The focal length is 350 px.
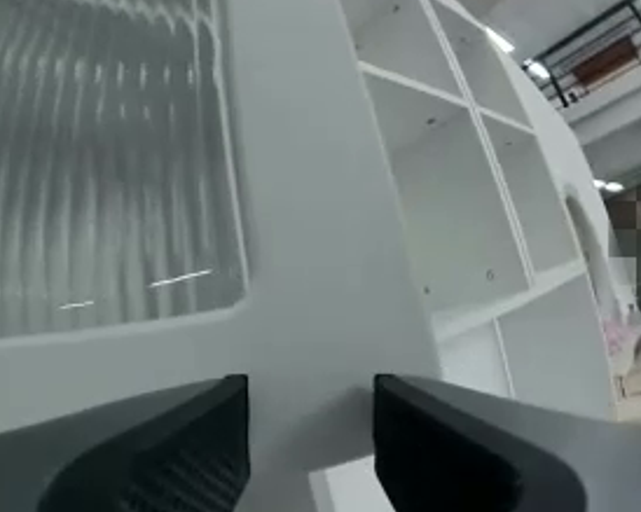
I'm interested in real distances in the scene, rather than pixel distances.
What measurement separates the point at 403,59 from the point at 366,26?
0.460 ft

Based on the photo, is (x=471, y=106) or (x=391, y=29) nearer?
(x=471, y=106)

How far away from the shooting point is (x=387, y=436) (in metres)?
0.097

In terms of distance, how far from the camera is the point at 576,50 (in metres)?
3.329

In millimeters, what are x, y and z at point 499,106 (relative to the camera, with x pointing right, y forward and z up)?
(414, 715, 336)

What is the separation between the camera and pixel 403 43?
1.972 ft

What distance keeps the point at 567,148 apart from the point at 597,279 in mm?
806

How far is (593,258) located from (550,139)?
63.5 centimetres

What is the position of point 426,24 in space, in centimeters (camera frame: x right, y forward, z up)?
(20.0, 55.4, 42.3)

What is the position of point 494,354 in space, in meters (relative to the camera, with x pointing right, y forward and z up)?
(0.400, 0.767, -0.233)

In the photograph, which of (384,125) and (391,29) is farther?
(391,29)

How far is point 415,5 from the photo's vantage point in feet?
1.856

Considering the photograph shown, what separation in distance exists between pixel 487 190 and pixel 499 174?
3.4cm

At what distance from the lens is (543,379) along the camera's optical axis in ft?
2.345

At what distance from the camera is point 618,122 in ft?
9.697

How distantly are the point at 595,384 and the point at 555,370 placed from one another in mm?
91

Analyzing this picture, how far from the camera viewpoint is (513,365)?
0.768 metres

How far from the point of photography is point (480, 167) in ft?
1.688

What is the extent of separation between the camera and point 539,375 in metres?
0.722

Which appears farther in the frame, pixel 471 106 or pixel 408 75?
pixel 408 75

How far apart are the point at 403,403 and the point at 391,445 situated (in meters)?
0.018
